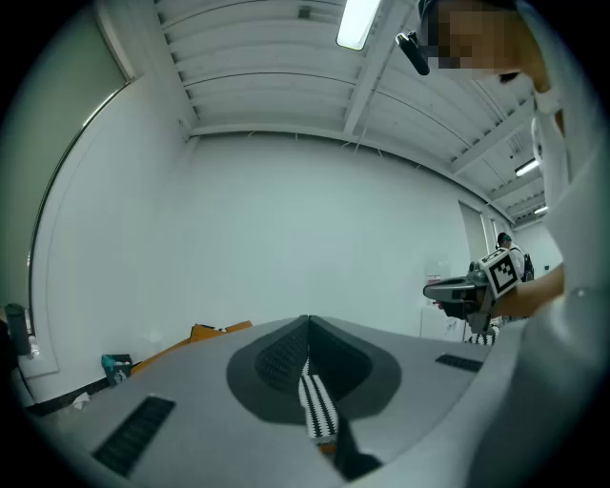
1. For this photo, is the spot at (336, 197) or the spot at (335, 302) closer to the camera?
The spot at (335, 302) is closest.
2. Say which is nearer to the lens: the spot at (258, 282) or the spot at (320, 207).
The spot at (258, 282).
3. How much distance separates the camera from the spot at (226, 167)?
Roughly 128 centimeters from the viewpoint.
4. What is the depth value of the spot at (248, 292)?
Depth: 104 centimeters.
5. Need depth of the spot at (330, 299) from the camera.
109 centimeters.
